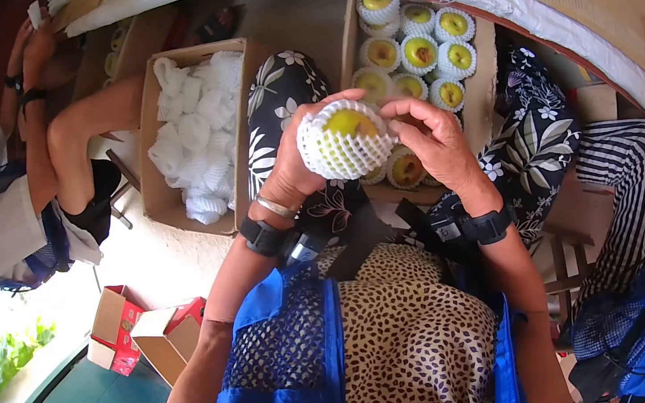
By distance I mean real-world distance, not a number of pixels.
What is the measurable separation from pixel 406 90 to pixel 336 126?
0.354 meters

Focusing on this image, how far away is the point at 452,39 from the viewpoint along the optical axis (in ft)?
1.389

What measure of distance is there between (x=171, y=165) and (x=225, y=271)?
0.386 metres

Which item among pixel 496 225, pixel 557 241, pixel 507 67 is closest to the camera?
pixel 496 225

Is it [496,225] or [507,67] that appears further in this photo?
[507,67]

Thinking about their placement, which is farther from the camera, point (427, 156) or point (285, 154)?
point (285, 154)

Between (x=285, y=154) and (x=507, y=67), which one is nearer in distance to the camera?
(x=285, y=154)

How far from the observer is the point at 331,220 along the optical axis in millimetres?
387

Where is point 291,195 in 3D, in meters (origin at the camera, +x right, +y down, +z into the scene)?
(-0.034, -0.006, 0.297)

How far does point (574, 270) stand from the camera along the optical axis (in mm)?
540

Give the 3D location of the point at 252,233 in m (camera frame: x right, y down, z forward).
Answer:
(-0.078, 0.035, 0.292)

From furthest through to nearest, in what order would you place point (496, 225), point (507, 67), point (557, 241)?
point (557, 241)
point (507, 67)
point (496, 225)

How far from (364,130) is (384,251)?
15.1cm

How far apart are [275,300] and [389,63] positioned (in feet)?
1.545

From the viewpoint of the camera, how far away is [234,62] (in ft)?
1.619

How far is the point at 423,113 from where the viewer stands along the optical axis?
25.0 centimetres

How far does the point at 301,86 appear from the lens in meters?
0.373

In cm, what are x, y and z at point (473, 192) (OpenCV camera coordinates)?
(15.1, -0.9, 24.4)

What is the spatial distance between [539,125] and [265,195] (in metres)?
0.385

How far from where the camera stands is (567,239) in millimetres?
560

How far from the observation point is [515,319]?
0.215 m

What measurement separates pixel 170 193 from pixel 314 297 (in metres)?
0.556

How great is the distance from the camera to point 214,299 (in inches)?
11.72
